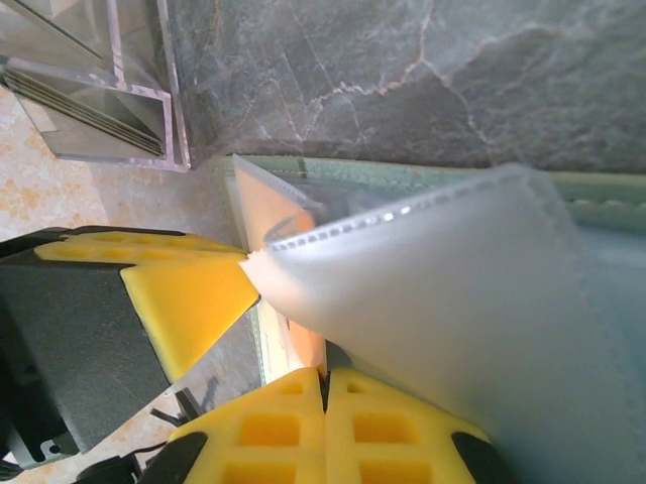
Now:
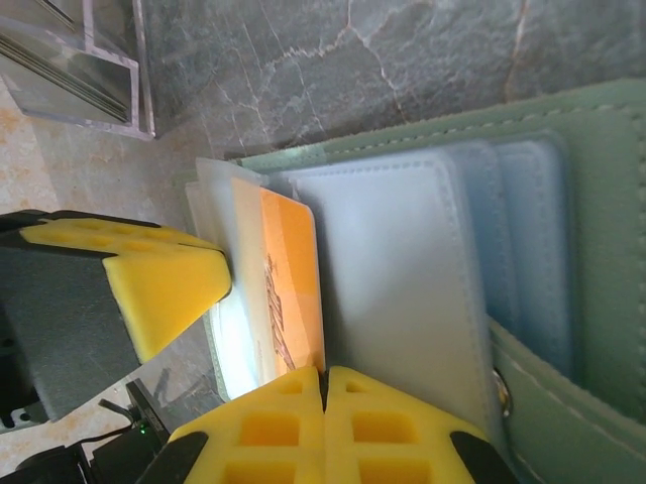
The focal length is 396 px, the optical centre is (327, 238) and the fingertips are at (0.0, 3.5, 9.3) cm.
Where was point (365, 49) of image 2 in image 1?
[445, 90]
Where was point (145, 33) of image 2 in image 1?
[176, 60]
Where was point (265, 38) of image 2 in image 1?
[310, 70]
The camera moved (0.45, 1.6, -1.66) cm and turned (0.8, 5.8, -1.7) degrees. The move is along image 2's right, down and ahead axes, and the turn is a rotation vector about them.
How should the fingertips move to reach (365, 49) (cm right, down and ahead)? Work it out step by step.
Match in image 1: (445, 90)
Lens distortion: small
Without the rotation = (445, 90) rotated by (-0.8, -5.8, 1.7) degrees = (406, 103)
Parallax in y = 103 − 49 = 54 px
Pixels from centre = 103 − 238 = -135 px
Depth = (focal length × move down − pixels from centre × move ahead) / parallax = (396 × 1.6 − (-135) × (-1.66)) / 54 = (633.6 − 224.1) / 54 = 409.5 / 54 = 7.6 cm
Right of the camera = (x − centre x) × depth / focal length = (365 − 327) × 7.6 / 396 = 0.7 cm
Down from the camera = (y − centre y) × depth / focal length = (49 − 238) × 7.6 / 396 = -3.6 cm
Offset = (right, down, depth) − fingertips = (0.7, -3.6, 7.6) − (0.0, 3.5, 9.3) = (0.7, -7.1, -1.7) cm
Between the fingers? no
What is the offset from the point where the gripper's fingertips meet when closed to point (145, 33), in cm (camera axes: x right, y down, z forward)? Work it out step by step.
Match in image 1: (176, 60)
Lens distortion: small
Without the rotation = (176, 60) rotated by (-0.8, -5.8, 1.7) degrees = (135, 54)
Parallax in y = 54 − 33 = 21 px
Pixels from centre = 54 − 238 = -184 px
Depth = (focal length × move down − pixels from centre × move ahead) / parallax = (396 × 1.6 − (-184) × (-1.66)) / 21 = (633.6 − 305.44) / 21 = 328.16 / 21 = 15.6 cm
Right of the camera = (x − centre x) × depth / focal length = (145 − 327) × 15.6 / 396 = -7.2 cm
Down from the camera = (y − centre y) × depth / focal length = (33 − 238) × 15.6 / 396 = -8.1 cm
Offset = (right, down, depth) − fingertips = (-7.2, -8.1, 15.6) − (0.0, 3.5, 9.3) = (-7.2, -11.6, 6.3) cm
Between the fingers? no
